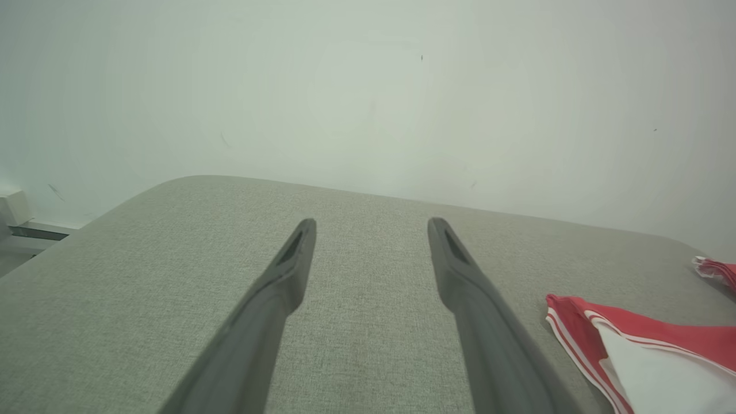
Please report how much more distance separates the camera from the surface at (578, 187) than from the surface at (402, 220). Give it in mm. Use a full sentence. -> How much farther the surface at (578, 187) is than the surface at (402, 220) from the camera: 259 mm.
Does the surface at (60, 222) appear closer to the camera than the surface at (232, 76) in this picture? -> no
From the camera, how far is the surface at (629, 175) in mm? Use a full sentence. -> The picture puts the surface at (629, 175) at a depth of 656 mm.
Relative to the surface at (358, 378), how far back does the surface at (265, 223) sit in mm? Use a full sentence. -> Measured from the camera, the surface at (265, 223) sits behind the surface at (358, 378) by 151 mm.
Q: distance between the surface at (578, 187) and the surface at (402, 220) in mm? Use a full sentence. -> From the surface at (578, 187) to the surface at (402, 220) it is 540 mm.
